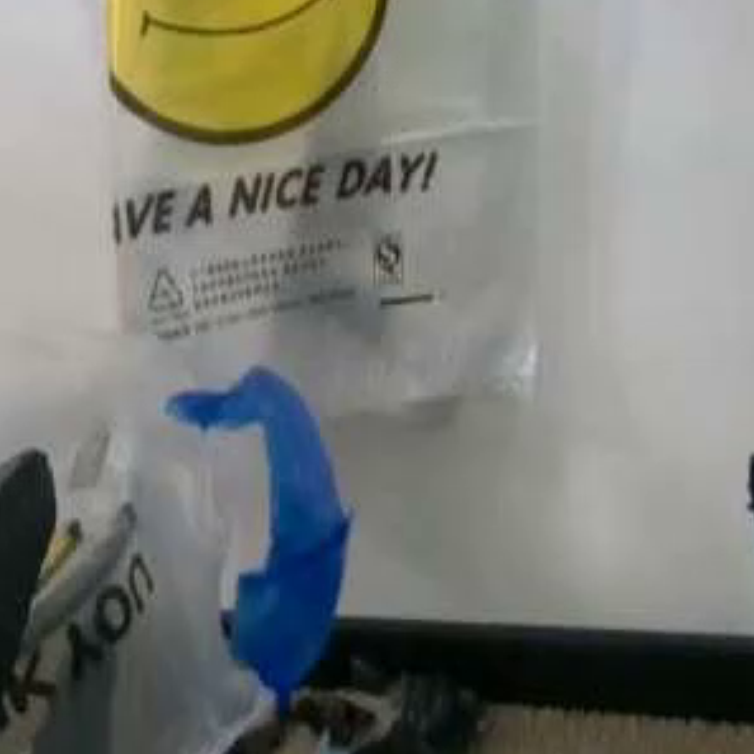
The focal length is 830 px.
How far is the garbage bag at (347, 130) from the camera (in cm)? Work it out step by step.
Physical span ≈ 22.2 cm
Edges: (110, 130), (536, 130)
Apparent span = 536 − 110 = 426 px
Depth = focal length × physical span ÷ apparent span = 830 × 22.2 ÷ 426 = 43.3 cm
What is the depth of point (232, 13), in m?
0.41
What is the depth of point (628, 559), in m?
0.53
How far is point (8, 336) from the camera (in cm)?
61.5
